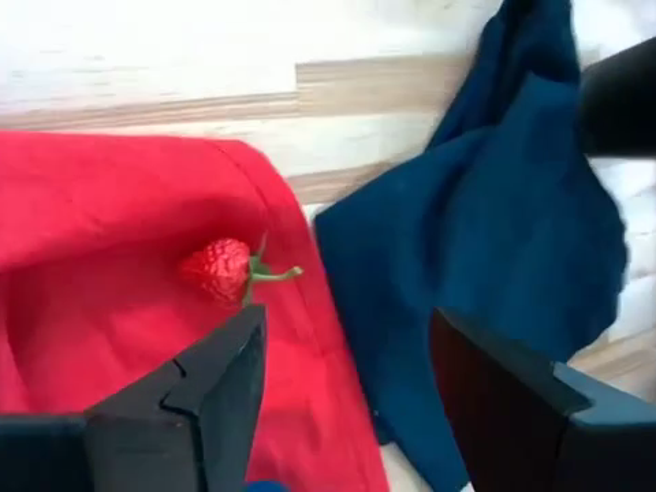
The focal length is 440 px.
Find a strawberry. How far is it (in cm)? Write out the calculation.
Pixel: (223, 268)
Endpoints: (222, 239), (251, 290)
Size in pixels = sqrt((251 - 222)^2 + (290 - 239)^2) = 59 px
Physical size: about 2.6 cm
Depth = focal length * physical size / size in pixels = 440 * 2.6 / 59 = 19.4 cm
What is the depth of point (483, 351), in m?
0.079
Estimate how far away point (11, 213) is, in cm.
15.4
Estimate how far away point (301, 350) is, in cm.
23.5
